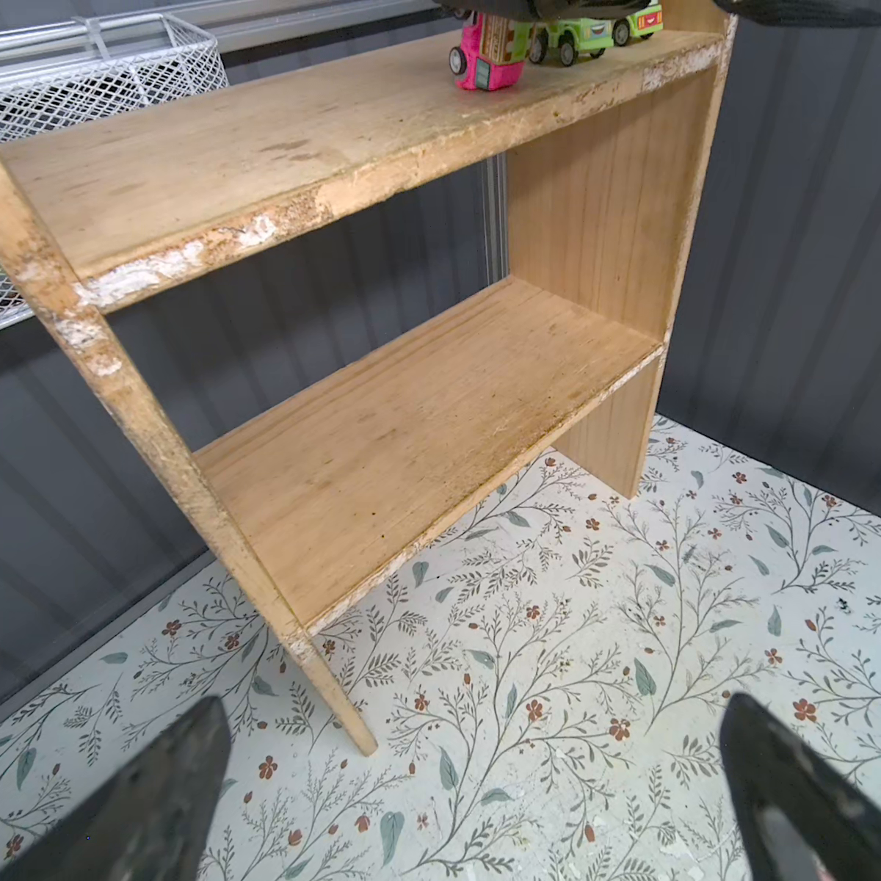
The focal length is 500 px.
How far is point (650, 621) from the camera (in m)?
0.50
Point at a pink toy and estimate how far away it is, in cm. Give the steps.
Pixel: (484, 59)
Opposite edges: (457, 47), (523, 62)
Size in the image = √((523 - 457)² + (62 - 47)²) = 68 px
Actual size ≈ 3.4 cm
Distance = focal length × actual size / size in the image = 500 × 3.4 / 68 = 25.0 cm
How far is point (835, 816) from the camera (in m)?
0.07
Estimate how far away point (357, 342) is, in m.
0.67
